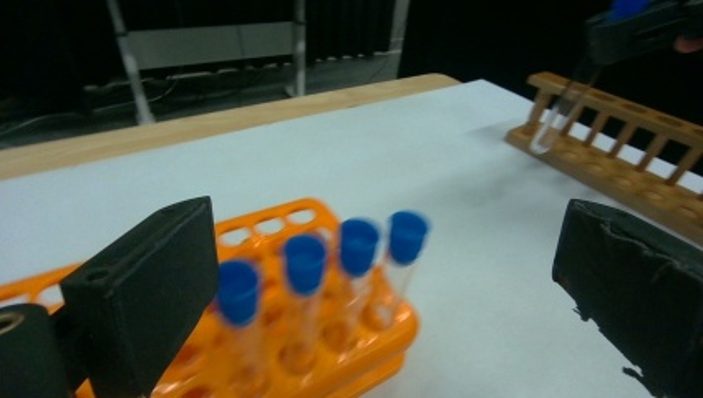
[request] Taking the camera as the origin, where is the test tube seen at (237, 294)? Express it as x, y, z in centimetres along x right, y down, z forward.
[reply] -3.5, 2.9, 10.9
